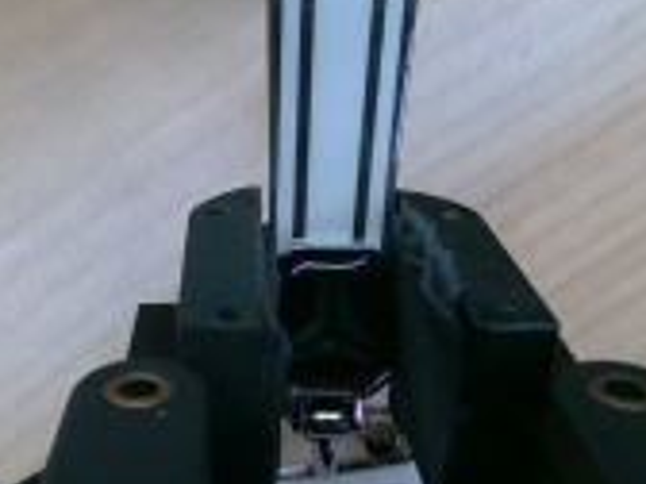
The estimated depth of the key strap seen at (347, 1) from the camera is 9.0 cm.
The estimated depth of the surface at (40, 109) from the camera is 16.2 cm.
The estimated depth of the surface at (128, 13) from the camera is 16.6 cm.
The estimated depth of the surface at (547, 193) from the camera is 16.3 cm.
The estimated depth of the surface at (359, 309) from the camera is 10.1 cm.
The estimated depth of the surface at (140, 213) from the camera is 15.9 cm.
